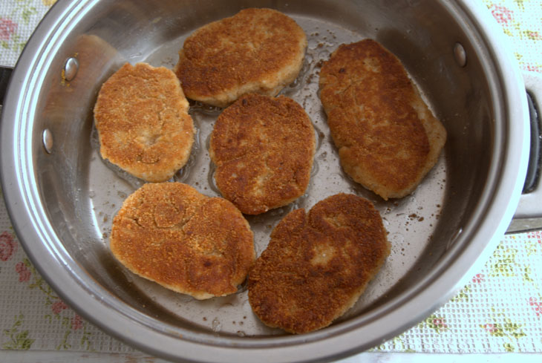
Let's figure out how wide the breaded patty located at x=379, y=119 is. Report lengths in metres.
0.057 metres.
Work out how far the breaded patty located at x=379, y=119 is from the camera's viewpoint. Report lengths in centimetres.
37.7 centimetres.
